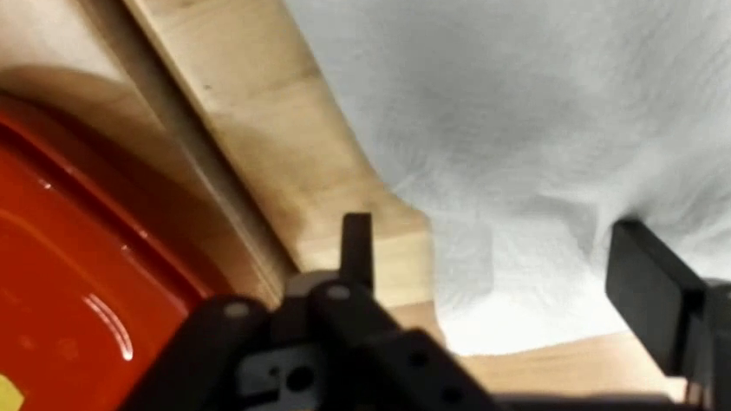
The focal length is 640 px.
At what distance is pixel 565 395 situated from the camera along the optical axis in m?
0.210

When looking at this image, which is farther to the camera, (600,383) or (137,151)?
(600,383)

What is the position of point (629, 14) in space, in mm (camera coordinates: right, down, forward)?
(55, -40, 130)

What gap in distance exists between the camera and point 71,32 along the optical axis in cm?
15.9

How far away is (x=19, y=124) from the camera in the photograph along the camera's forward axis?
16.1 centimetres

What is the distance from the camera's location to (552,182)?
6.27 inches

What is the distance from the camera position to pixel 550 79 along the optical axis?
0.142 m

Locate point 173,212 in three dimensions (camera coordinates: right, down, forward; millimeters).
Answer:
(-57, 2, 192)

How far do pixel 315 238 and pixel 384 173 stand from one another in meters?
0.033

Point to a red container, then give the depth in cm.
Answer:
(35, 258), 18.2 cm

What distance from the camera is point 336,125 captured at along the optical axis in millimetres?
161

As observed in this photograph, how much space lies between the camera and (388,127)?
6.24 inches

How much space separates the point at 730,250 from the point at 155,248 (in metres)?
0.144

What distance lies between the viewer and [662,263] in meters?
0.142

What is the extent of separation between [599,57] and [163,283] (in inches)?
4.70

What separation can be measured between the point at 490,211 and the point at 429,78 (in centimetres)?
4.2

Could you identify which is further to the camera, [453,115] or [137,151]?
[137,151]
